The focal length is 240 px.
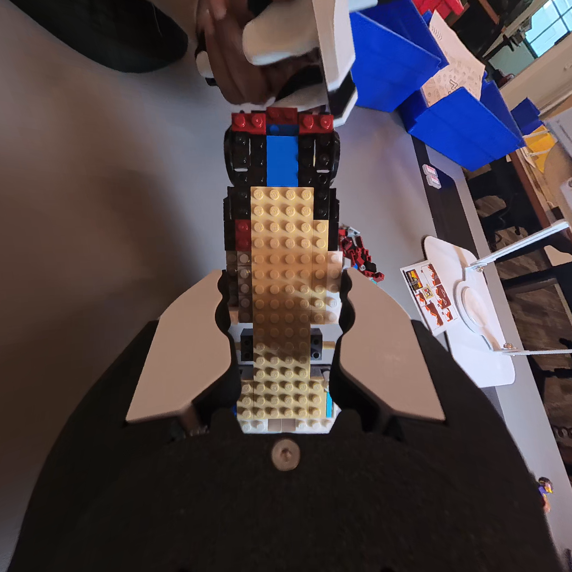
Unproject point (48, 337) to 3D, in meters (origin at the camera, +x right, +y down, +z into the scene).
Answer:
(-0.133, 0.029, 0.134)

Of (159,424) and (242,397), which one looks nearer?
(159,424)

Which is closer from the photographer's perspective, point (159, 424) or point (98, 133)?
point (159, 424)

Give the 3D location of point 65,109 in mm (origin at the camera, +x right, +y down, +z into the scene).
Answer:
(-162, -130, 177)

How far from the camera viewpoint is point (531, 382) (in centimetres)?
40.4

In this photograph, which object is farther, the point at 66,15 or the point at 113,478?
the point at 66,15

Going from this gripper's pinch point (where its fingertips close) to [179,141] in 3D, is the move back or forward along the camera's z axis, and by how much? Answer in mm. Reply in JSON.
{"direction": "forward", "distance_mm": 72}

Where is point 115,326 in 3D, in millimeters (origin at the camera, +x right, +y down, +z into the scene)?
(-107, 25, 150)

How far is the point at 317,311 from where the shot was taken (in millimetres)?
133

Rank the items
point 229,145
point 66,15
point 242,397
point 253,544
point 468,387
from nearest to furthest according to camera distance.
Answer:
point 253,544 < point 468,387 < point 229,145 < point 242,397 < point 66,15

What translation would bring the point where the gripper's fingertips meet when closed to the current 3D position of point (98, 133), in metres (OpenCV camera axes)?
(-0.143, -0.108, 0.039)

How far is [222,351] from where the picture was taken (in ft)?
0.254

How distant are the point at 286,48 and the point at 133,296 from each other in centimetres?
17.0

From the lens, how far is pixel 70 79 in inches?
7.30

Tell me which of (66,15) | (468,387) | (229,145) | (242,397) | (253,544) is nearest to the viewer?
(253,544)

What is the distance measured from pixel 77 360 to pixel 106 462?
0.117 meters

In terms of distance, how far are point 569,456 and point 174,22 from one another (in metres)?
2.307

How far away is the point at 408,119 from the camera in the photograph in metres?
0.476

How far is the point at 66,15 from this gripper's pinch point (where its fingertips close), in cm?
26.1

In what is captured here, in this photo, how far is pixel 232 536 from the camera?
0.040 m

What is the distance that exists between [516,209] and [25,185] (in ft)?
6.519

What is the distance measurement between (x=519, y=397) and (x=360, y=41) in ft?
1.788

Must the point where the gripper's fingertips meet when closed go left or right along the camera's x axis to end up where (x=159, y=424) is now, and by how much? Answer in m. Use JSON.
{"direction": "left", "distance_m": 0.031}

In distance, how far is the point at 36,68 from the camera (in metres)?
0.176

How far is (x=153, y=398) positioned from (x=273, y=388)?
3.43 inches

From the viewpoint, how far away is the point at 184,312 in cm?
9.4

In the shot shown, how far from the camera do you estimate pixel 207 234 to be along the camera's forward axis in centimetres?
20.1
